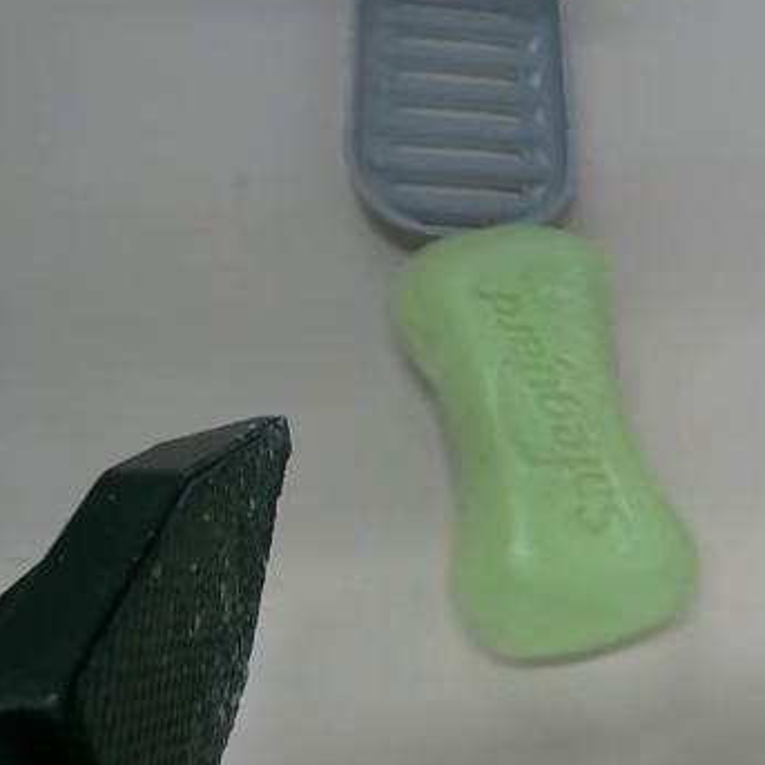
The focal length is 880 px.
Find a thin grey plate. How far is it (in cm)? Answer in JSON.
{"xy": [460, 132], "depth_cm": 21.5}
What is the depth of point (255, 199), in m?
0.21
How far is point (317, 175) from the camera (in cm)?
21.2
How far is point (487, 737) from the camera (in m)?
0.16
